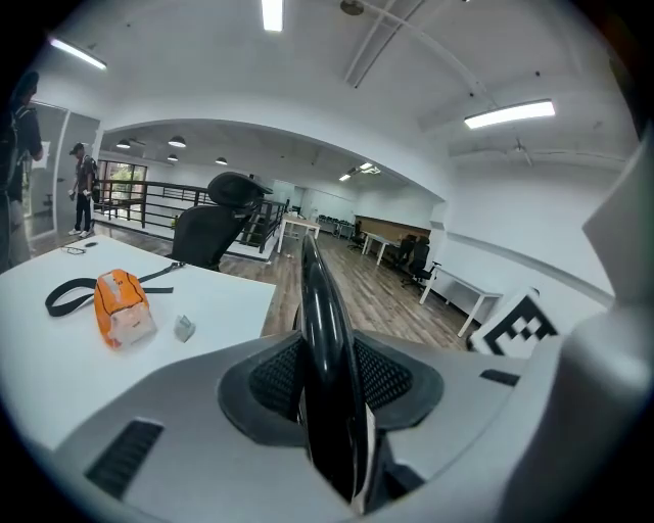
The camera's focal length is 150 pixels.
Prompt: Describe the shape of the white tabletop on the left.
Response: Flat and rectangular

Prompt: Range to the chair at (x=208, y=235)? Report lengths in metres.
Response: 0.54

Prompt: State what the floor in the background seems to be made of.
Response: Wood or wood-look planks

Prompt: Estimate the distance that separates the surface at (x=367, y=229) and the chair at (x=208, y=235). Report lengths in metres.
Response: 5.78

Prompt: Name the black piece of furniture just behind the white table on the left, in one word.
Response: Chair

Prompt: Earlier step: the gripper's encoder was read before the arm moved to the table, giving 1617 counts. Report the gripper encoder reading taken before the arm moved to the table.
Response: The gripper encoder reading was 1617 counts.

